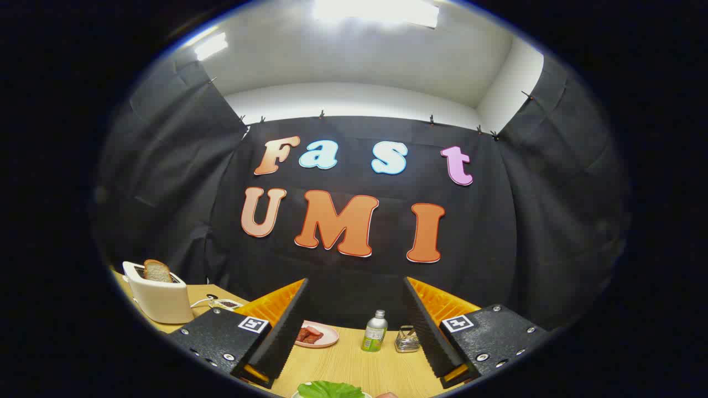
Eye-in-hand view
<question>How do the point at (400, 261) and the point at (312, 155) compare, which is closer to the camera?</question>
<answer>point at (400, 261)</answer>
<question>Depth order question: does the point at (383, 230) come after the point at (442, 97) going away from the camera? Answer yes or no.</question>
<answer>No.</answer>
<question>What distance is there between the point at (383, 230) and the point at (230, 114)? Measure in centimetres. Just the number.</question>
<answer>154.7</answer>
<question>How far is the point at (263, 292) from me, looking through this camera? Measure in centimetres. Just the number.</question>
<answer>72.9</answer>
<question>From the camera, how far is the point at (291, 236)? Measure in centimetres. Just the number.</question>
<answer>82.1</answer>
<question>the depth at the point at (230, 114)? Measure in centimetres. Just the number.</question>
<answer>101.6</answer>
<question>What distance is there between the point at (312, 155) and the point at (400, 261)? Measure in centimetres. Just the number.</question>
<answer>79.3</answer>
